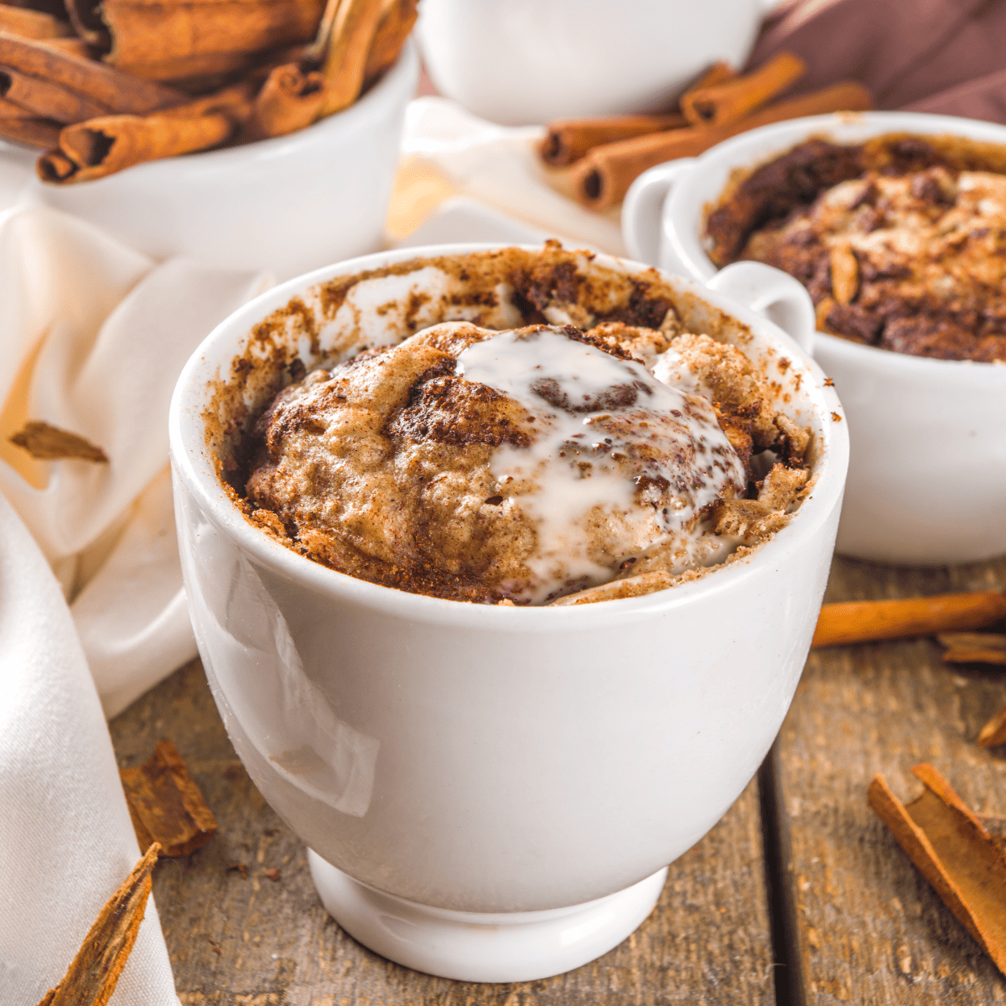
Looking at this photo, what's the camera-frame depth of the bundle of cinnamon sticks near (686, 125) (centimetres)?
Roughly 43.8 cm from the viewpoint.

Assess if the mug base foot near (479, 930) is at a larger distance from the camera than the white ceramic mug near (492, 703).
Yes

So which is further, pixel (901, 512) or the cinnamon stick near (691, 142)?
The farther one is the cinnamon stick near (691, 142).

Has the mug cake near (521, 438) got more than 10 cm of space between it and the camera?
Yes

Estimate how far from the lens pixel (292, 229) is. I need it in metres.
About 0.351 m.

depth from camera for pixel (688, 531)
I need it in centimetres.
23.1 cm.

